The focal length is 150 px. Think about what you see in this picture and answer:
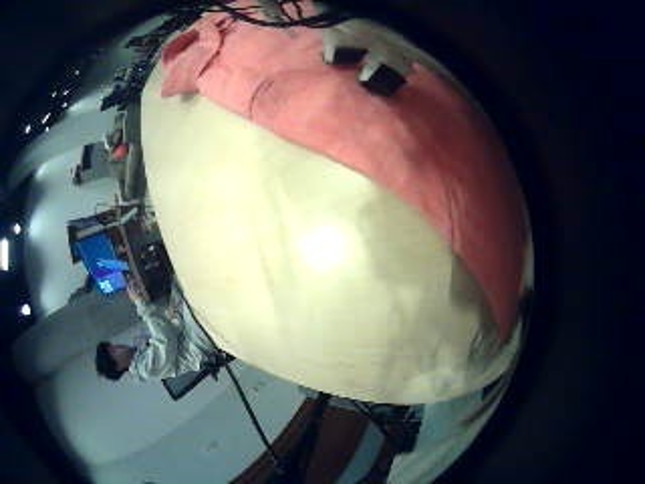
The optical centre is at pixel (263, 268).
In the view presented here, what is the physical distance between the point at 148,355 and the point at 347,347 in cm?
97.8

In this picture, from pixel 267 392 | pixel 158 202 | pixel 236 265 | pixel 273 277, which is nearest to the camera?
pixel 273 277

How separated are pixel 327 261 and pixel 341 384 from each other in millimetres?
115

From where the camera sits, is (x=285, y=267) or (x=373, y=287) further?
(x=285, y=267)

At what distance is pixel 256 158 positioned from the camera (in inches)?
3.14

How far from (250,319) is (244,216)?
0.101 meters

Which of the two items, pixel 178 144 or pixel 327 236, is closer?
pixel 327 236

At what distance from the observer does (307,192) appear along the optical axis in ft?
0.233

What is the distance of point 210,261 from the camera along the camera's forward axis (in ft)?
0.521

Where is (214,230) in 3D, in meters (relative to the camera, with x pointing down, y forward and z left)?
(-0.035, 0.133, 0.045)

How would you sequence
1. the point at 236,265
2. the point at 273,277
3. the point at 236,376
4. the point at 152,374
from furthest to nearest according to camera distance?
1. the point at 236,376
2. the point at 152,374
3. the point at 236,265
4. the point at 273,277

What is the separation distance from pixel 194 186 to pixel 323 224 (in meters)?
0.129

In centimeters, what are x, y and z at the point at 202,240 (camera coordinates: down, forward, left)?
(-3.0, 15.5, 6.6)

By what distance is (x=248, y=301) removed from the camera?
0.459 ft

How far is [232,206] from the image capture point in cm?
10.8

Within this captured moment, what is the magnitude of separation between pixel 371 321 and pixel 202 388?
2082 millimetres

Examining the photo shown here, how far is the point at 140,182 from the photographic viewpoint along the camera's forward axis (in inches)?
92.52

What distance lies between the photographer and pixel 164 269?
1635 mm

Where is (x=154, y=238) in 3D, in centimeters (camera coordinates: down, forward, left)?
(-19.4, 84.7, 71.9)

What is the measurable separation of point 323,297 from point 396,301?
41 mm

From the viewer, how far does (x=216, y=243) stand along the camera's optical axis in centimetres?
13.9

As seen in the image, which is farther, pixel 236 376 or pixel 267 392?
pixel 236 376

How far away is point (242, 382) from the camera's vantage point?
1.480m
